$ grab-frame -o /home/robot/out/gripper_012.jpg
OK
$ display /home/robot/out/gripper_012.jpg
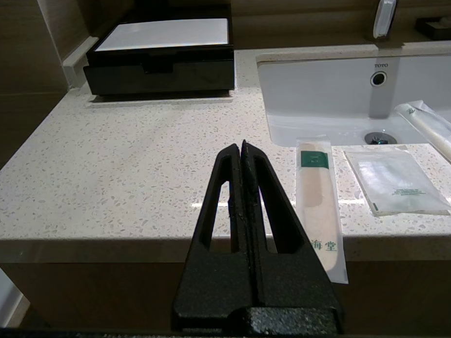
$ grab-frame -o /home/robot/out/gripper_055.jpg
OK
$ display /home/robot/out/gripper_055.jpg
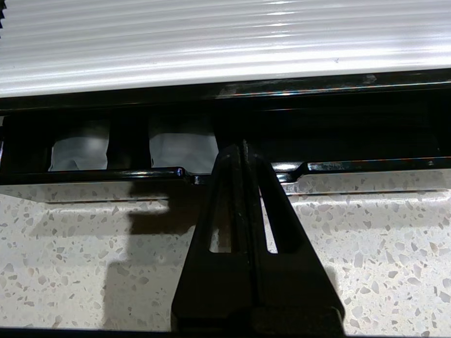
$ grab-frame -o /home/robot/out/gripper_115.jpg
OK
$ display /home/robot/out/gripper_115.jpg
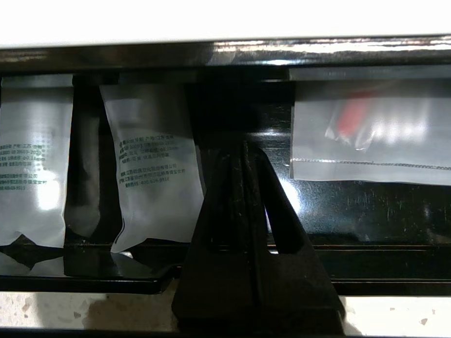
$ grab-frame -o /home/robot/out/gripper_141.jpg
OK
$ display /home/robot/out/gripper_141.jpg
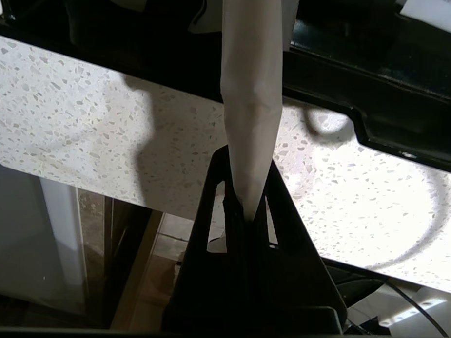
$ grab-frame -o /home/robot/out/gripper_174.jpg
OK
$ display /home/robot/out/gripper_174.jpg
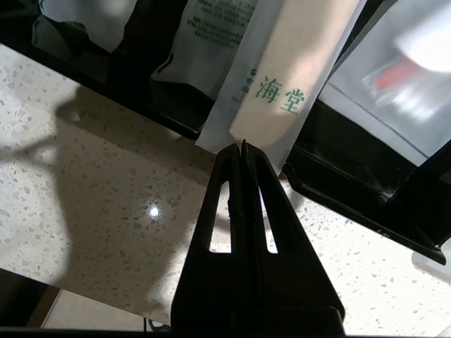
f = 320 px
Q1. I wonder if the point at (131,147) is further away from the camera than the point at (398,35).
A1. Yes

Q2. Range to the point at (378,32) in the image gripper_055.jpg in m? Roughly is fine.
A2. 0.12 metres

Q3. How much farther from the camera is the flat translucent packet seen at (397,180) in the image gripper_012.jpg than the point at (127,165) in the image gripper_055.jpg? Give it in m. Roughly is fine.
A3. 0.16 metres

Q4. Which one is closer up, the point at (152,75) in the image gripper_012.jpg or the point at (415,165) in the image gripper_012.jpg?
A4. The point at (415,165) in the image gripper_012.jpg

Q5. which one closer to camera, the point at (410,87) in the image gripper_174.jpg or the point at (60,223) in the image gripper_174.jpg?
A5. The point at (410,87) in the image gripper_174.jpg

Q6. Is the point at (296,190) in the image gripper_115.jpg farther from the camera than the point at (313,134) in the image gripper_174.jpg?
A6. No

